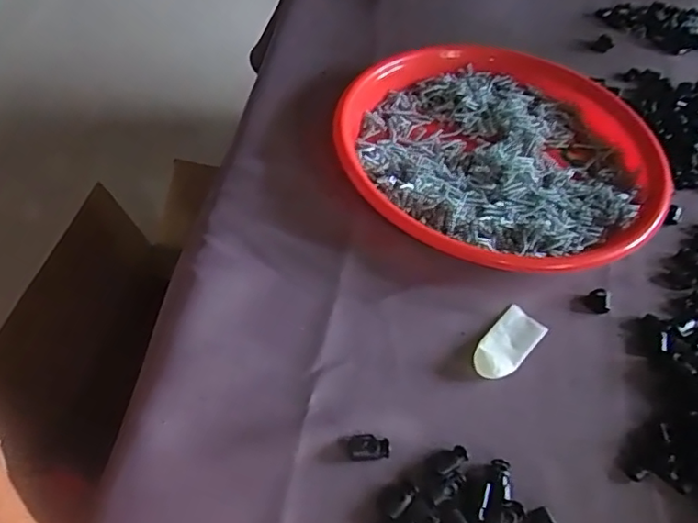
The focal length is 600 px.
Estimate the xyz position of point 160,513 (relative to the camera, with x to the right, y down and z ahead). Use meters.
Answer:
(-0.089, 0.120, 0.284)

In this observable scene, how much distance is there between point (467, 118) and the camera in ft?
1.545

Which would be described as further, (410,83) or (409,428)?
(410,83)

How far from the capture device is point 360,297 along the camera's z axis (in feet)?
1.215

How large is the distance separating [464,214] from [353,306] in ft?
0.332

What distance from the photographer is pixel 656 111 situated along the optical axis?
1.619 feet

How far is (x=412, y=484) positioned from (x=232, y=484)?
88mm

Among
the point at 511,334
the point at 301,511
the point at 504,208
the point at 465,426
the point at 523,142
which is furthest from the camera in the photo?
the point at 523,142

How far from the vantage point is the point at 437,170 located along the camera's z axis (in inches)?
16.89

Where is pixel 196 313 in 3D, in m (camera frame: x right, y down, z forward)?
(-0.090, 0.030, 0.352)

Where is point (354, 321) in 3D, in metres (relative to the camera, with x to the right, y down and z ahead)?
(0.003, 0.036, 0.359)

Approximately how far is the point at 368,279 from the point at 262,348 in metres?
0.082

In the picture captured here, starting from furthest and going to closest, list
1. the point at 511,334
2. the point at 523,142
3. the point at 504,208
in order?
1. the point at 523,142
2. the point at 504,208
3. the point at 511,334

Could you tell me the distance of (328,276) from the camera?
1.236 feet

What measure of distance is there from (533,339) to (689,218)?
170 mm

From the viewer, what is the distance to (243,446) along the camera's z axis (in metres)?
0.306

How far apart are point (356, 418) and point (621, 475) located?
0.140 meters

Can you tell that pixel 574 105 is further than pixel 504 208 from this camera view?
Yes

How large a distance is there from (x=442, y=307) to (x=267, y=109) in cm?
20.9

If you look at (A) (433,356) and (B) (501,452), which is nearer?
(B) (501,452)

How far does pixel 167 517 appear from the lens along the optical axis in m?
0.283

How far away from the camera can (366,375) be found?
0.336 m

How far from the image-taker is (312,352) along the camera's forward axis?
13.43 inches
